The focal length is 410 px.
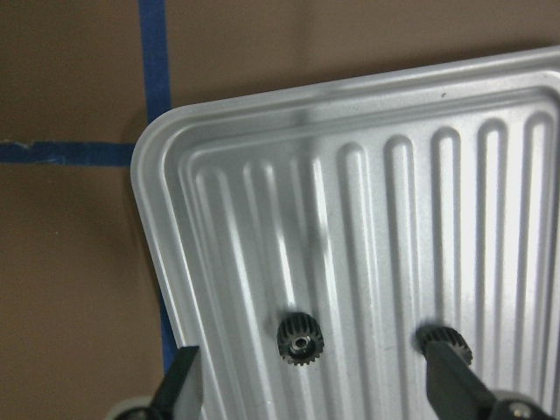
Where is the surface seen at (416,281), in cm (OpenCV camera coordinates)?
(6.3, 3.4, 19.3)

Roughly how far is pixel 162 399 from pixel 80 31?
0.13m

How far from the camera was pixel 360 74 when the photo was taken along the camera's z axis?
0.536 ft

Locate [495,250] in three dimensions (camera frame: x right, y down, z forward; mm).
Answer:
(100, 19, 189)

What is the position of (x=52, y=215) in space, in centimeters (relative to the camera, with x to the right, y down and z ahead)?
(-10.0, 0.2, 17.6)

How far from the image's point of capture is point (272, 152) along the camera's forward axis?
0.17 m

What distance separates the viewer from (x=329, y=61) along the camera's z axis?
0.16m

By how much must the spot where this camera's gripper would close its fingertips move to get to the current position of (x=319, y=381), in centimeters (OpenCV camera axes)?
(0.8, 3.0, 4.9)

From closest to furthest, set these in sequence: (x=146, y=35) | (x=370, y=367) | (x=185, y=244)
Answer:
(x=146, y=35), (x=185, y=244), (x=370, y=367)

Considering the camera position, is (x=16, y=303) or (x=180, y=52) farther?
(x=16, y=303)

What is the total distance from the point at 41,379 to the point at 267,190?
0.15 meters

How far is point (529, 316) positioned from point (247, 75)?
7.03 inches

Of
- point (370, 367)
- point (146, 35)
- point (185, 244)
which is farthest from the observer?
point (370, 367)

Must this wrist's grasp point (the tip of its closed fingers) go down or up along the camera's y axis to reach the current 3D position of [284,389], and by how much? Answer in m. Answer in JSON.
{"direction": "down", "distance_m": 0.035}

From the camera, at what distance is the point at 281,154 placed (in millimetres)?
170

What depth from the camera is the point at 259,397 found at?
8.28 inches

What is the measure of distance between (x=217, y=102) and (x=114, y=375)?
0.481 feet

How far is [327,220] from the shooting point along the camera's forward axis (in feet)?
0.59

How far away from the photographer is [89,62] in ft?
0.52

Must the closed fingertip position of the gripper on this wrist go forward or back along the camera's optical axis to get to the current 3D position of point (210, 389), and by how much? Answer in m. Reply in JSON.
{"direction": "back", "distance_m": 0.028}

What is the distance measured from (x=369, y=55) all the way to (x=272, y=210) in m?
0.07

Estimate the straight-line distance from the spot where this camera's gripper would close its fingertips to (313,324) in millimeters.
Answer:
31

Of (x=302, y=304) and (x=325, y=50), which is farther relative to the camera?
(x=302, y=304)

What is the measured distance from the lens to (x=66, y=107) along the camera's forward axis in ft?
0.53

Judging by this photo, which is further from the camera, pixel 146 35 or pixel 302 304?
pixel 302 304

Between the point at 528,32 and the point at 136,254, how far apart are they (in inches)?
7.43

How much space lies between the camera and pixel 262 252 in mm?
184
